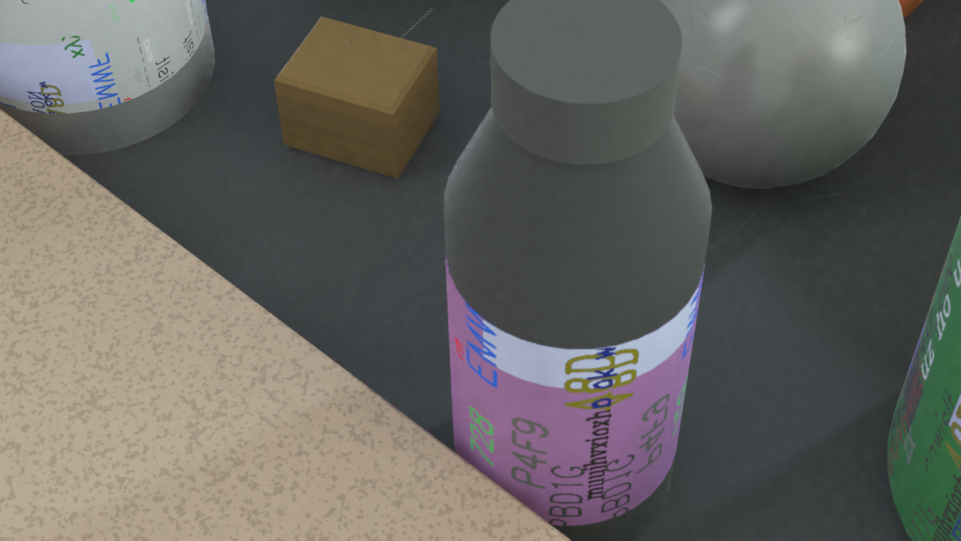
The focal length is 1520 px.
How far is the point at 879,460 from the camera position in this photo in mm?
331

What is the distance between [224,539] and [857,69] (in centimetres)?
17.2

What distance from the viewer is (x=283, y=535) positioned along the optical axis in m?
0.289

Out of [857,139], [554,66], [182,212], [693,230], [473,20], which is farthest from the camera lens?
[473,20]

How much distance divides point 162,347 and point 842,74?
0.160 metres

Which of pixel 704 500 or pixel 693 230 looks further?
pixel 704 500

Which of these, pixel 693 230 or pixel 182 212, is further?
pixel 182 212

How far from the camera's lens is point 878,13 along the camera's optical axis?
34.2cm

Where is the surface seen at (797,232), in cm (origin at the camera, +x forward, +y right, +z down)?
(37.4, 7.8, -0.9)

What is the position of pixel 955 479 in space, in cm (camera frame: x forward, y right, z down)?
(28.6, 8.9, 3.9)

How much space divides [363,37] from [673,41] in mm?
162

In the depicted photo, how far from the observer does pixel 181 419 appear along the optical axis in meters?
0.306

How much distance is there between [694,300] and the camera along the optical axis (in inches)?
10.62

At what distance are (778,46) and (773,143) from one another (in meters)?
0.023

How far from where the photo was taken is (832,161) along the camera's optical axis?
1.167 feet

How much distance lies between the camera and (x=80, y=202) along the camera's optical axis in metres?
0.345

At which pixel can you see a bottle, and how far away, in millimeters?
(576, 265), 247 millimeters

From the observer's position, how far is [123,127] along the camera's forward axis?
39.1 cm
